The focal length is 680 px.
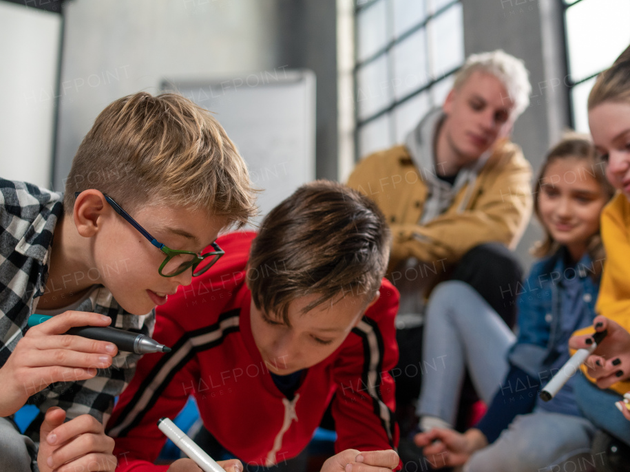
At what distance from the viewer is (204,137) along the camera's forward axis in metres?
0.87

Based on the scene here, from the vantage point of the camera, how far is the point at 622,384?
103cm

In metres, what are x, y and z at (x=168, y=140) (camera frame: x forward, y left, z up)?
(0.85, 0.18, 0.12)

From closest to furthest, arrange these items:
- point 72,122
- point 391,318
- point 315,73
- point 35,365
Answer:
point 35,365, point 391,318, point 72,122, point 315,73

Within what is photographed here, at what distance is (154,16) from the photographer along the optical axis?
352cm

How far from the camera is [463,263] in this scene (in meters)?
1.57

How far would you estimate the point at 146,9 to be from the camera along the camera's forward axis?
3.50m

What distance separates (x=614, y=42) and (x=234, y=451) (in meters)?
1.84

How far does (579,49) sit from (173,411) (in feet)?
6.44

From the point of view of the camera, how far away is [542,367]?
1358mm

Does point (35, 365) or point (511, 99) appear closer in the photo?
point (35, 365)

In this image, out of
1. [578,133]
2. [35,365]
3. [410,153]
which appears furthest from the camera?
[410,153]

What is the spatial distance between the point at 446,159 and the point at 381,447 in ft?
3.66

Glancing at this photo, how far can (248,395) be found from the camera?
1.06 meters

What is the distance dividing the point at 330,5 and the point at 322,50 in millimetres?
238

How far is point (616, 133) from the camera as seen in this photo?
1.14 metres

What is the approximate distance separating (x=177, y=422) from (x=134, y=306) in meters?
0.80

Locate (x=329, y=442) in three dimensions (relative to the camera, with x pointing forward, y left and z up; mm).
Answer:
(1539, -33, -471)

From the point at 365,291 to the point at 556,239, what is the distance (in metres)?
0.75

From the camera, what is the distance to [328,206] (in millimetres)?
911

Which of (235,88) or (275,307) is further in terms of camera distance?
(235,88)

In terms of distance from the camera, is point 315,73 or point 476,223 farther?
point 315,73

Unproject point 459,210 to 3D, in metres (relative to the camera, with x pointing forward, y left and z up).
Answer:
(1.78, -0.38, 0.07)
